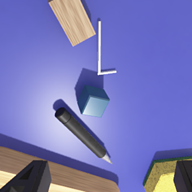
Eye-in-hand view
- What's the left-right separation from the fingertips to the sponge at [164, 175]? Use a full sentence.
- Measured sideways from the fingers, the position of the sponge at [164, 175] is 3.8 inches right.
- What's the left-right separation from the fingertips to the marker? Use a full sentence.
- Measured sideways from the fingers, the position of the marker is 1.5 inches left.
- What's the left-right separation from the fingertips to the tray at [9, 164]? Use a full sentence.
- Measured sideways from the fingers, the position of the tray is 4.8 inches left.
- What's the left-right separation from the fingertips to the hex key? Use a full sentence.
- Measured sideways from the fingers, the position of the hex key is 0.5 inches left.
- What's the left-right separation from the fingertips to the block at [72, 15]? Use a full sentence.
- Measured sideways from the fingers, the position of the block at [72, 15] is 1.5 inches left.
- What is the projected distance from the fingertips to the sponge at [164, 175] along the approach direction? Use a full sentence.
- Moving straight along its axis, the tool tip reaches the level of the sponge at [164, 175] after 7.2 inches.
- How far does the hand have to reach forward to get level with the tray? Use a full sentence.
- Only counting the approach direction, the tray is forward of the fingertip plane by 4.4 inches.
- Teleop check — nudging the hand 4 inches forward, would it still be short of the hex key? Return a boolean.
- true
